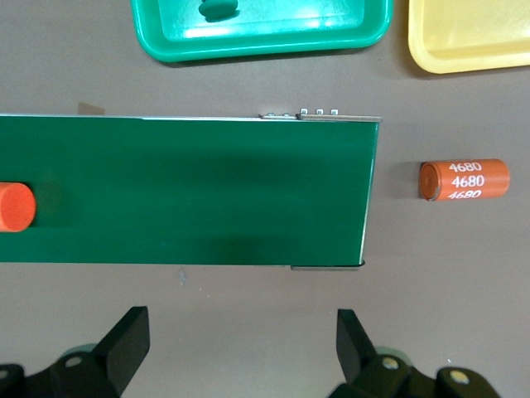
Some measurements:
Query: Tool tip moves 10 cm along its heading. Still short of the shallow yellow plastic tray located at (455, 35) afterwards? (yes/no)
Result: yes
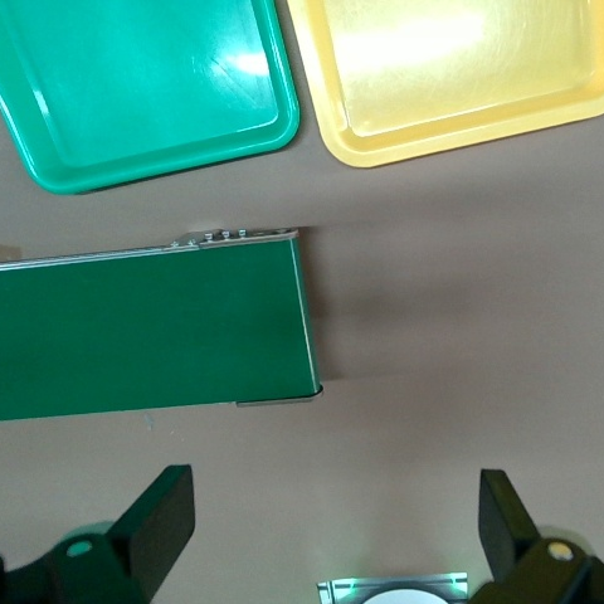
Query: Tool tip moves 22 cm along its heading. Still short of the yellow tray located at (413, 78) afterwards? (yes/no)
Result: yes
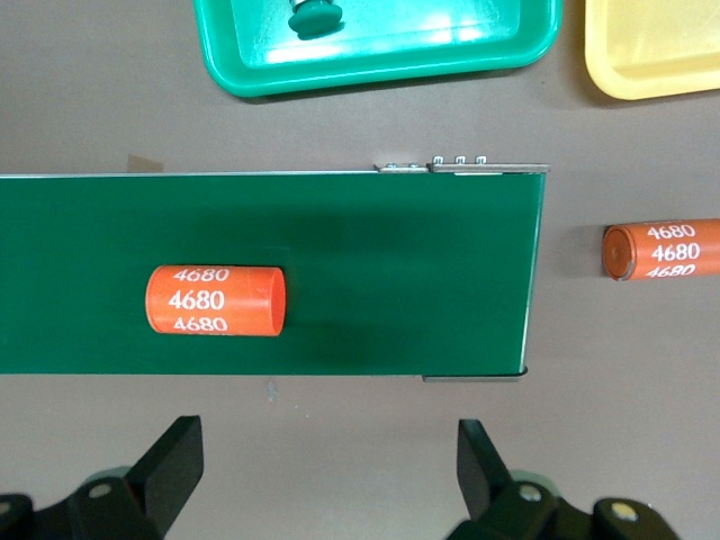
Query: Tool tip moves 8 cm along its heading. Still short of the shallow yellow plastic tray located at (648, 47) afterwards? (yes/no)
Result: yes
